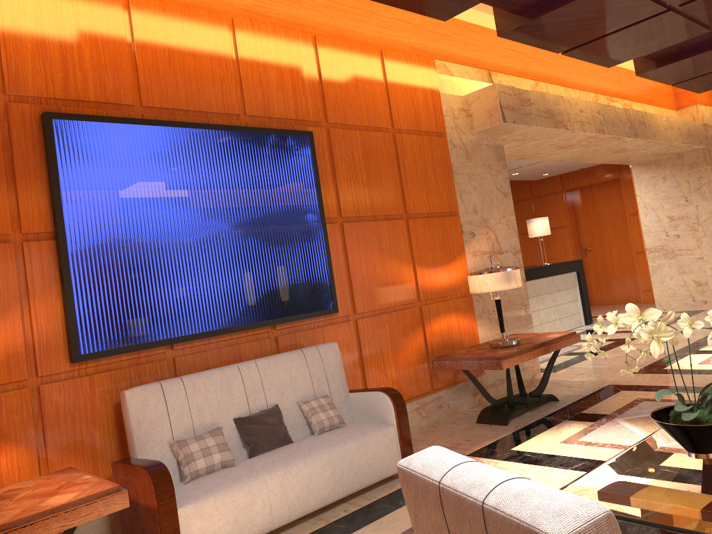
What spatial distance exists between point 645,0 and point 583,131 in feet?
8.42

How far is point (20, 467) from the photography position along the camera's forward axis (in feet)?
10.7

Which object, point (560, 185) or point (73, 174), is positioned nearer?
point (73, 174)

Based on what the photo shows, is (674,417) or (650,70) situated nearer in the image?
(674,417)

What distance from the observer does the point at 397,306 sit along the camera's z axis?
538cm

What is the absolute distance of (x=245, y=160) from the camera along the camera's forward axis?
4446 millimetres

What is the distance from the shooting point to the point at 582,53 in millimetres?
6210

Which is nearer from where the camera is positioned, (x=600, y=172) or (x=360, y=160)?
(x=360, y=160)

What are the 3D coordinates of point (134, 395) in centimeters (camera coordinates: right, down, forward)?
(-125, 87, 348)

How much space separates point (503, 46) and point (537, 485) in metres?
6.87

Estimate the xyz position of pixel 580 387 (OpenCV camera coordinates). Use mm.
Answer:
(2198, 1424, 6039)

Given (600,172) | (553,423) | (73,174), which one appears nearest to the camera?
(73,174)

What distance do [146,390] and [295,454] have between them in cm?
95

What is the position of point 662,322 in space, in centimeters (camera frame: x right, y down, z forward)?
(113, 30, 227)

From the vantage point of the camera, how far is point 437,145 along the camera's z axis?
6.05 metres

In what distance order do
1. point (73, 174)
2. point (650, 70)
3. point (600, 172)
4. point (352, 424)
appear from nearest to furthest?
1. point (73, 174)
2. point (352, 424)
3. point (650, 70)
4. point (600, 172)

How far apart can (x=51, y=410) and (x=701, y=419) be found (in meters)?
3.18

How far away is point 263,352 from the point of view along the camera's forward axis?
14.4 feet

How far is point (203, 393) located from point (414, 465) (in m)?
2.66

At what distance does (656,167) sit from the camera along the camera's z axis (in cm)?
1113

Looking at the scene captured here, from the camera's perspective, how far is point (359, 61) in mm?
5472

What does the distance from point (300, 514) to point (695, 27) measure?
18.5 feet

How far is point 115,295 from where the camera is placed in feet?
12.1
